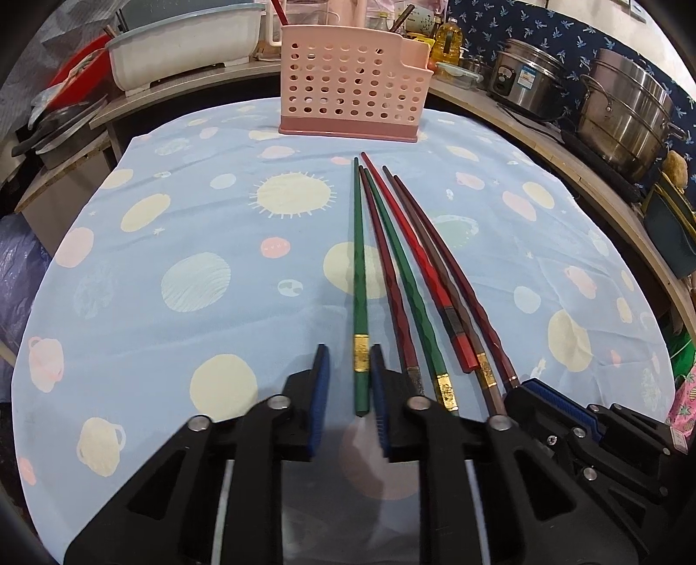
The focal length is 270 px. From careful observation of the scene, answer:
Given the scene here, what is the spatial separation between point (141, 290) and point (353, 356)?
14.0cm

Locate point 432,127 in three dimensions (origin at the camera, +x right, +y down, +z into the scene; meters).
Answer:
(0.136, -0.251, 0.367)

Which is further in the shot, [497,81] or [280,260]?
[497,81]

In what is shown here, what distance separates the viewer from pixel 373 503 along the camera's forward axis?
0.278ft

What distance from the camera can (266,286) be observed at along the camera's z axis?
5.88 inches

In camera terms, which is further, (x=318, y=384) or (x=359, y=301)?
(x=359, y=301)

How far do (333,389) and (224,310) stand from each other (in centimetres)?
7.2

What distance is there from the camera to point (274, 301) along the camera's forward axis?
0.14 metres

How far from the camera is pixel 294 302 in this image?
145 millimetres

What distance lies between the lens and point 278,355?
0.409 ft

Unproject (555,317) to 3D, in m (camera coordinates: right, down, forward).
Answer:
(0.154, 0.026, 0.155)

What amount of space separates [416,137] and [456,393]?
1.065ft

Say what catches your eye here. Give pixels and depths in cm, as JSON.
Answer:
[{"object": "pink utensil caddy", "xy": [353, 87], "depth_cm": 25.1}]

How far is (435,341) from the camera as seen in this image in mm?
135

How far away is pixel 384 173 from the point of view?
0.808ft

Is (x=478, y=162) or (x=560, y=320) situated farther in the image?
(x=478, y=162)

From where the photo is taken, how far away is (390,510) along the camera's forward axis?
83 millimetres

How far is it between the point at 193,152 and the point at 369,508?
0.35 metres
